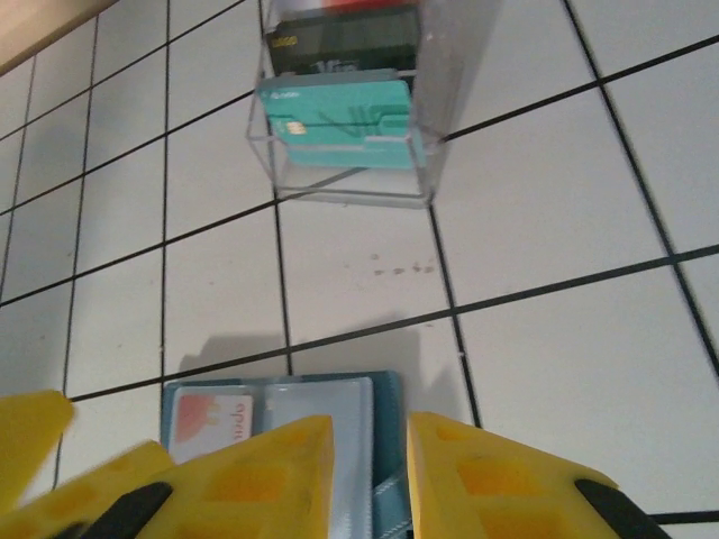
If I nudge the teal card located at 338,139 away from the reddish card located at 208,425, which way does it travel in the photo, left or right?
right
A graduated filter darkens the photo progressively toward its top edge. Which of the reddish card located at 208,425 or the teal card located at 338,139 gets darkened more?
the teal card
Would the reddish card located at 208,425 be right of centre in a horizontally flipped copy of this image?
yes
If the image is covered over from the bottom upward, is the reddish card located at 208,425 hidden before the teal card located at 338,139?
yes
